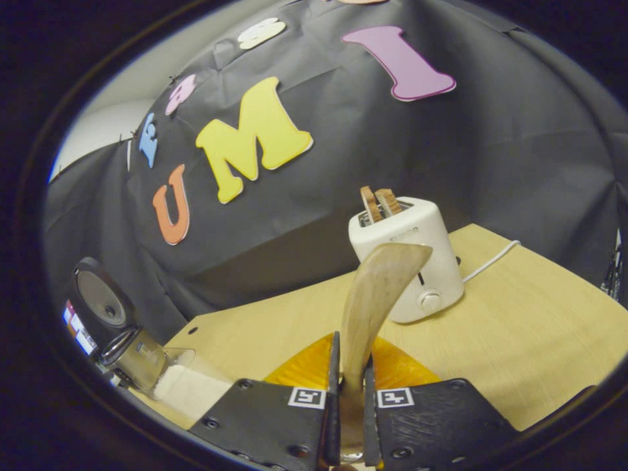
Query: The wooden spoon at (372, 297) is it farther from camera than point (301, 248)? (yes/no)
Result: no
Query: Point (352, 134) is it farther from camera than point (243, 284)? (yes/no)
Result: no
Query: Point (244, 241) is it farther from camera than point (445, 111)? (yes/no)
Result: yes
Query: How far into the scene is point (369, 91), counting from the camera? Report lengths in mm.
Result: 363 mm
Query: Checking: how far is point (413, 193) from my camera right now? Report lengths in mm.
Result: 441 mm
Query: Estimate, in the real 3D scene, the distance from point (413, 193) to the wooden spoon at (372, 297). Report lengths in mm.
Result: 430 mm
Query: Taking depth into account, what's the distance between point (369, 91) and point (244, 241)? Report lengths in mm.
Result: 558 mm
